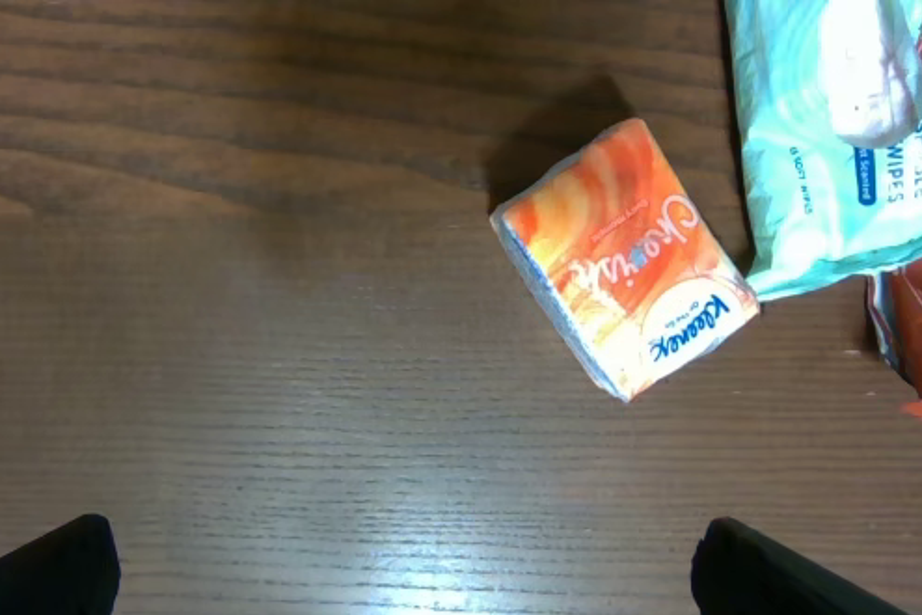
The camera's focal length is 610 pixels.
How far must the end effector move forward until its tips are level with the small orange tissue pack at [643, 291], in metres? about 0.10 m
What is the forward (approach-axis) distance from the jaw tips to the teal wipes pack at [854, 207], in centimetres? about 11 cm
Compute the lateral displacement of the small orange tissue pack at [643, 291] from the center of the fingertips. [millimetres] 72 mm to the right
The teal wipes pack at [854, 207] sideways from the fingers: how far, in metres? 0.14 m to the right
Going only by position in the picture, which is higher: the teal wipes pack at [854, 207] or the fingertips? the teal wipes pack at [854, 207]
